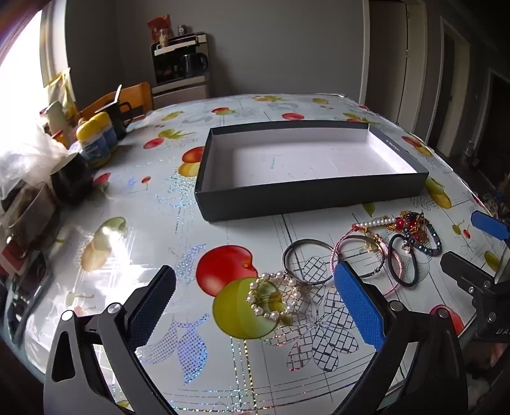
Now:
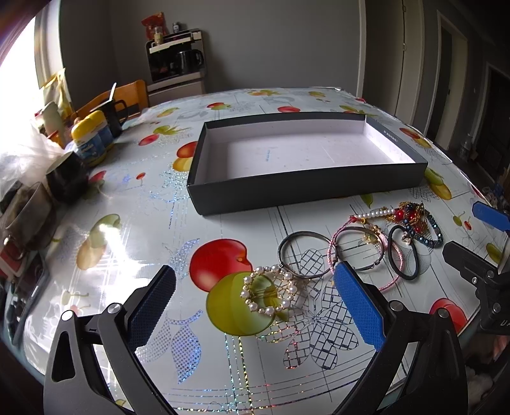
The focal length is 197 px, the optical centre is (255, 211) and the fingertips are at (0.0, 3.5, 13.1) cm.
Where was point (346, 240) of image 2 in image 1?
[348, 248]
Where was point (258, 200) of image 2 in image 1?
[263, 208]
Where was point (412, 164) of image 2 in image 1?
[413, 174]
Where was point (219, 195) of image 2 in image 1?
[225, 202]
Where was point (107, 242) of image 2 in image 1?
[112, 245]
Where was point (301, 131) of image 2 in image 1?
[305, 139]
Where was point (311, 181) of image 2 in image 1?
[315, 190]
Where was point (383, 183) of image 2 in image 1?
[385, 192]
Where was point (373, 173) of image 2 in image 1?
[375, 182]
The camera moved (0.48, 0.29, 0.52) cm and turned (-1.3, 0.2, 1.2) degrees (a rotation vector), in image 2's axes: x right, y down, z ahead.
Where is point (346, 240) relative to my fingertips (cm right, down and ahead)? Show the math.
Same point in image 1: (348, 248)
Lens distortion: small
With the camera's turn undone = (348, 248) rotated by (1.3, -0.2, -1.2) degrees = (348, 241)
Shift in x = 348 - 346 = 2 px, too small to triangulate
Estimated depth: about 16.3 cm
Right of the camera: about 8.3 cm
Down from the camera: about 2.7 cm
From the fingertips = (right, down, depth) - fingertips = (8.3, 2.7, 16.3) - (0.0, 3.5, 13.1) = (8.3, -0.8, 3.2) cm
Is that point where the fingertips would close? no
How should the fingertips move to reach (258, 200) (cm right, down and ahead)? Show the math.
Same point in image 1: (263, 208)
Lens distortion: small
With the camera's turn undone = (263, 208) rotated by (1.3, -0.2, -1.2) degrees = (262, 203)
Shift in x = 262 - 258 = 4 px, too small to triangulate
Estimated depth: about 18.9 cm
Right of the camera = (x - centre x) * depth / focal length = (258 - 255) * 18.9 / 197 = 0.3 cm
Down from the camera = (y - centre y) * depth / focal length = (200 - 211) * 18.9 / 197 = -1.1 cm
From the fingertips = (right, down, depth) - fingertips = (0.3, -1.1, 18.9) - (0.0, 3.5, 13.1) = (0.3, -4.6, 5.8) cm
Is that point where the fingertips would close? no
